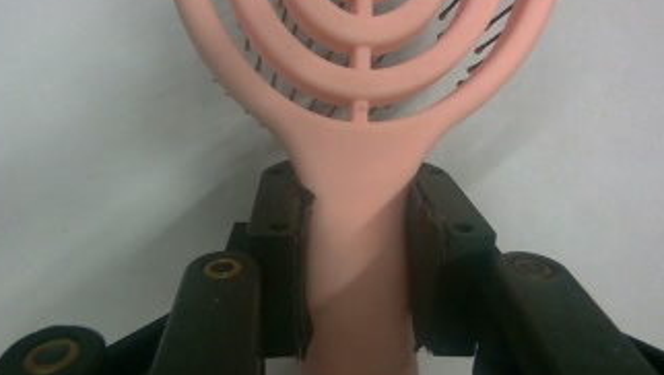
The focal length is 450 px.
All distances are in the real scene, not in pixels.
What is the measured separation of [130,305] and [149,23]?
3.05 inches

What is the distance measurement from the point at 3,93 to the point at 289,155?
9.6 cm

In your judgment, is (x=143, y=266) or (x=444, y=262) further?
(x=143, y=266)

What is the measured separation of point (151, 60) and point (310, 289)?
8.3 centimetres

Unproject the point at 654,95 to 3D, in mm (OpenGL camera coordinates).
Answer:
(90, 26, -129)

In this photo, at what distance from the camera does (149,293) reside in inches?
4.50

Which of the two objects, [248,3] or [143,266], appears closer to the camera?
[248,3]

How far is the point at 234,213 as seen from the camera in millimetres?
118

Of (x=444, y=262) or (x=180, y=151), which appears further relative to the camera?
(x=180, y=151)

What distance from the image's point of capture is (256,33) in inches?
2.81

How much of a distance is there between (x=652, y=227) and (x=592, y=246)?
0.057 ft

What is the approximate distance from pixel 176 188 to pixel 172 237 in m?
0.013

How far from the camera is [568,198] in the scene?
0.408 ft

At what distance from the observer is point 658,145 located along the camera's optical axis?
128 mm

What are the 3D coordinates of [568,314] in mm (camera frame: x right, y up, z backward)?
(30, -16, -59)

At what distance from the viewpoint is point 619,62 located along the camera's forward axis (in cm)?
13.0

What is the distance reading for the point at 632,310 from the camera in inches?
4.80

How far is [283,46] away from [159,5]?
72 mm

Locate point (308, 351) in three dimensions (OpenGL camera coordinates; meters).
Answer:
(-0.004, -0.029, -0.080)

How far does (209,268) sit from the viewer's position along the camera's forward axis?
6.6 centimetres

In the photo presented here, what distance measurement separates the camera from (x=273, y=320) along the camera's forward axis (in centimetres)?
7.1
